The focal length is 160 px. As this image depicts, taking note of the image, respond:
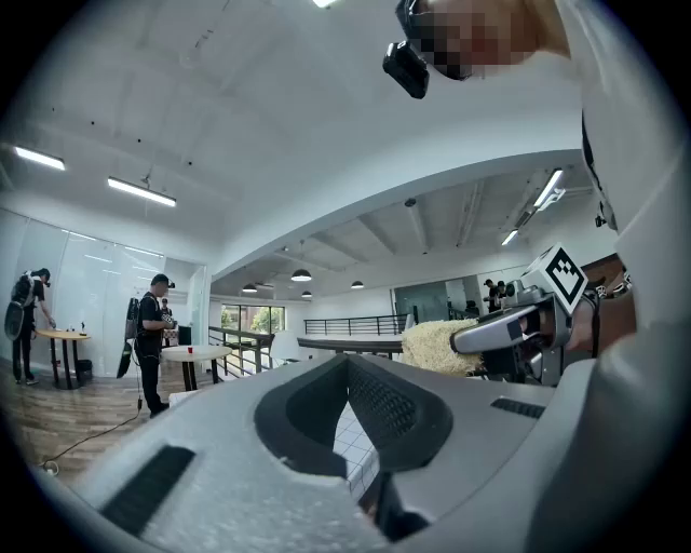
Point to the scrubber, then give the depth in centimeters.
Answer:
(438, 347), 15.4 centimeters

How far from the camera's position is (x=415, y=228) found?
438.4cm

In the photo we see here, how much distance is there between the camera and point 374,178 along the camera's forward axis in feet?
4.450

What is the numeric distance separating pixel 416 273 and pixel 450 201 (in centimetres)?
320.1

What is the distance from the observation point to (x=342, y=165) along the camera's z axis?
1607 mm

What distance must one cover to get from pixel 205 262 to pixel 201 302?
860mm

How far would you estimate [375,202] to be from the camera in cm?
139.1

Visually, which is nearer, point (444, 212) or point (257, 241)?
point (257, 241)

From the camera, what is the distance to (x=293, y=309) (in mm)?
6964

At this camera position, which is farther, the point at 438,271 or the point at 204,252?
the point at 438,271

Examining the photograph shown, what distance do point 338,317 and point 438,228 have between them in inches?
206.65

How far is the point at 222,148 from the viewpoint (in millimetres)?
1834

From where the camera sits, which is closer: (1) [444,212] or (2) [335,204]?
(2) [335,204]

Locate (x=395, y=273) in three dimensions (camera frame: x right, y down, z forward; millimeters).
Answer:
(1934, -40, 6325)

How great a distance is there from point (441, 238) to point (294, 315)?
260.23 inches

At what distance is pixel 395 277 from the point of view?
6.302 metres

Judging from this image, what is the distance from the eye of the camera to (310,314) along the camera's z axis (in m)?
7.542

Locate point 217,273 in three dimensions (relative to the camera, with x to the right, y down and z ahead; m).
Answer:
(-2.721, -0.021, 2.918)
